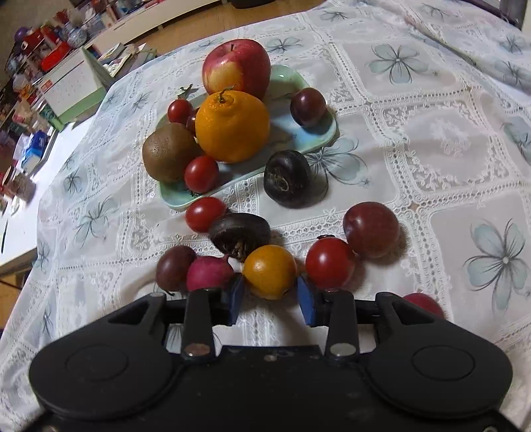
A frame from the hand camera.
How wide do my fingers need to spread to hold the small orange tomato at pixel column 269, row 270? No need to be exact.

3 centimetres

Of the tablecloth at pixel column 431, row 140 and the small orange tomato at pixel column 269, row 270, which is a longer way from the camera?

the tablecloth

For the log: distance between the small orange tomato at pixel column 269, row 270 and the tablecloth at pixel column 431, row 140? No need to be exact.

18 centimetres

